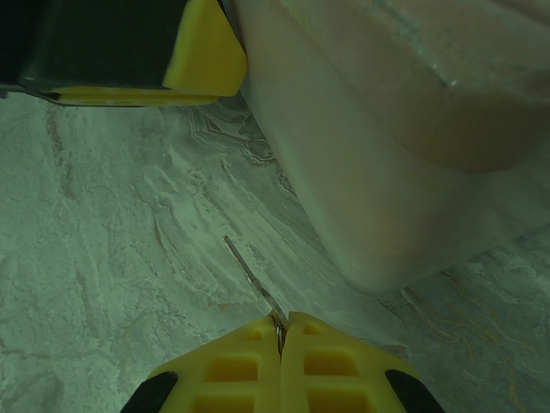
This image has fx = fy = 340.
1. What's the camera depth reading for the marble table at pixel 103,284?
approx. 19.9 cm
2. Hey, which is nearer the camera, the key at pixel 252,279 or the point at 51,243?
the key at pixel 252,279
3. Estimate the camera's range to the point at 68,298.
approx. 20.2 cm
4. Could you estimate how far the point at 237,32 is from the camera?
approx. 13.6 cm
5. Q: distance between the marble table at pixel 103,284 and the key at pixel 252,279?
approx. 9.6 cm
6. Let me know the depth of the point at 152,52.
approx. 9.8 cm
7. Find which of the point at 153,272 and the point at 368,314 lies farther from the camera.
the point at 153,272
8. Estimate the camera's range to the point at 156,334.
approx. 17.6 cm
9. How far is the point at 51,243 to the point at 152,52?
approx. 18.5 cm
